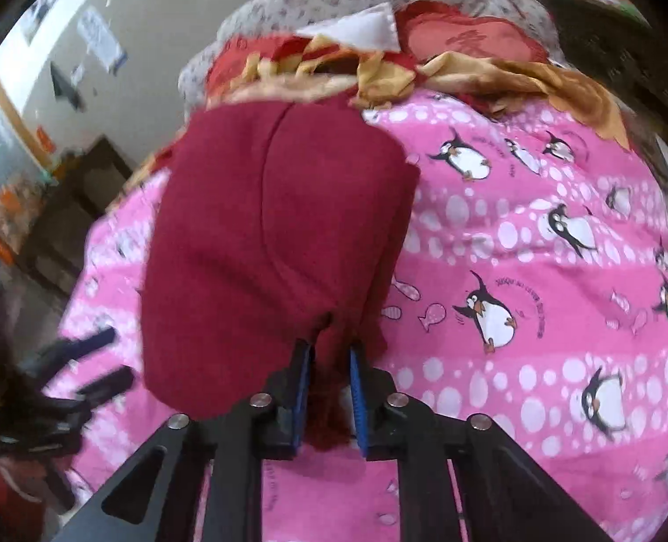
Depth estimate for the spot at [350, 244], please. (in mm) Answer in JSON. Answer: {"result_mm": 143}
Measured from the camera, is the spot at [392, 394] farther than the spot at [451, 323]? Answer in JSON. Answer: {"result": false}
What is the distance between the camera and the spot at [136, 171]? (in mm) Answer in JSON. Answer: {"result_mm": 1444}
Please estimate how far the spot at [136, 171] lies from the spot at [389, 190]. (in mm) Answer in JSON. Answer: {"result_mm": 2029}
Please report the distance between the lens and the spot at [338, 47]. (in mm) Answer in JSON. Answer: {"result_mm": 356}
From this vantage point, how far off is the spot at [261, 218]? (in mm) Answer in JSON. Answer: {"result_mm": 151}
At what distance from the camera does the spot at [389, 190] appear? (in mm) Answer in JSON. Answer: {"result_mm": 153}
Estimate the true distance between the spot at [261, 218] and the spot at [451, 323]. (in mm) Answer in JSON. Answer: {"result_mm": 133}
